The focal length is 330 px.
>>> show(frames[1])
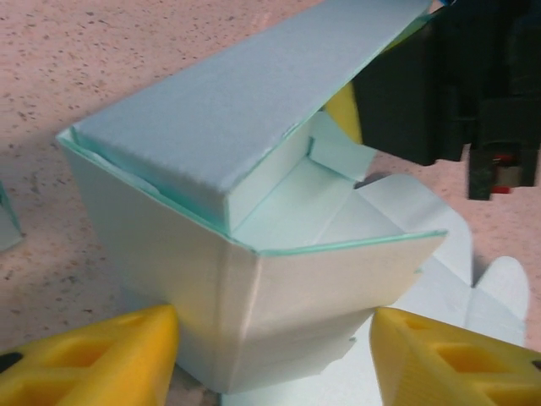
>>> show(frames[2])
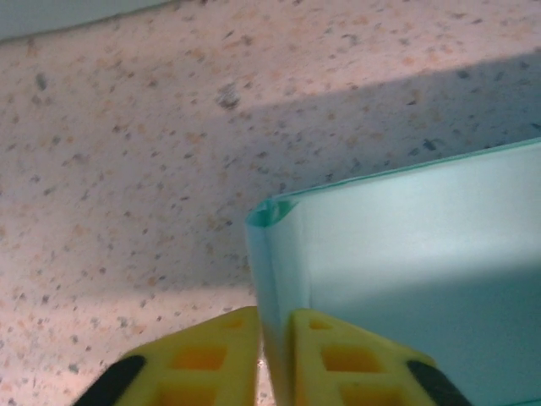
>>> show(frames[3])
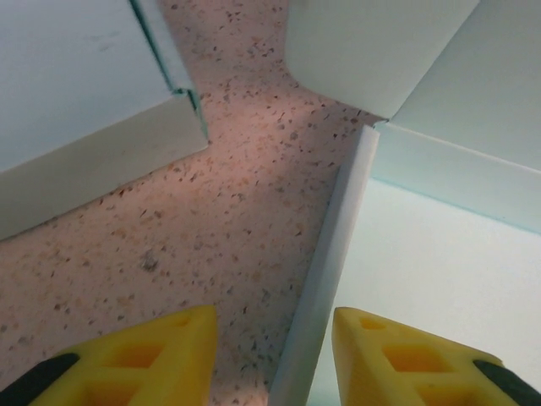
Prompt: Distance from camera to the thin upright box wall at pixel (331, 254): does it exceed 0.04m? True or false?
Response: True.

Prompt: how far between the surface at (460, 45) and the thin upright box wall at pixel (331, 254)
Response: ~0.063m.

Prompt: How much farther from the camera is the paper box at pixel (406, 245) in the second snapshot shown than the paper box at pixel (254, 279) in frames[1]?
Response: 0.046m.

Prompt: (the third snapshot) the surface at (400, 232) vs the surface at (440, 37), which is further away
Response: The surface at (400, 232).

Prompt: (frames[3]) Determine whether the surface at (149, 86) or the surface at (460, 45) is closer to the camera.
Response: The surface at (460, 45).

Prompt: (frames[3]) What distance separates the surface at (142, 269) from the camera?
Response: ~0.136m.

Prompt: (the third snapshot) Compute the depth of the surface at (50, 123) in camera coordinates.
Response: ~0.103m.

